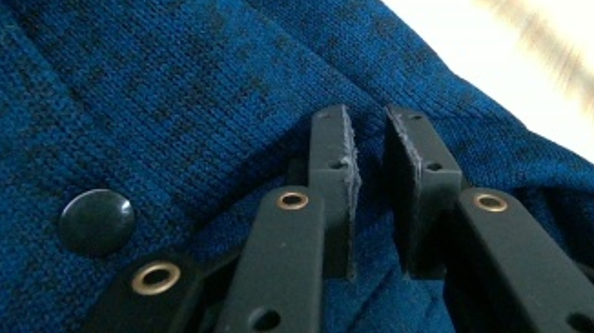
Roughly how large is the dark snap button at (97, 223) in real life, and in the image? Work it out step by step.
True span ~ 1.3 cm
Endpoints: (73, 199), (121, 247)
Span in the image = sqrt((121 - 73)**2 + (247 - 199)**2) = 68 px
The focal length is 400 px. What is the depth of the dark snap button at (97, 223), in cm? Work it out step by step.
Depth = focal length * true span / span in the image = 400 * 1.3 / 68 = 7.6 cm
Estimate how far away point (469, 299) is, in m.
0.068
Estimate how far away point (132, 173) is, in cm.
8.2
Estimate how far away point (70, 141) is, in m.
0.080
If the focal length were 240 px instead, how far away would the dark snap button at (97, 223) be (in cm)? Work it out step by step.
Depth = focal length * true span / span in the image = 240 * 1.3 / 68 = 4.6 cm
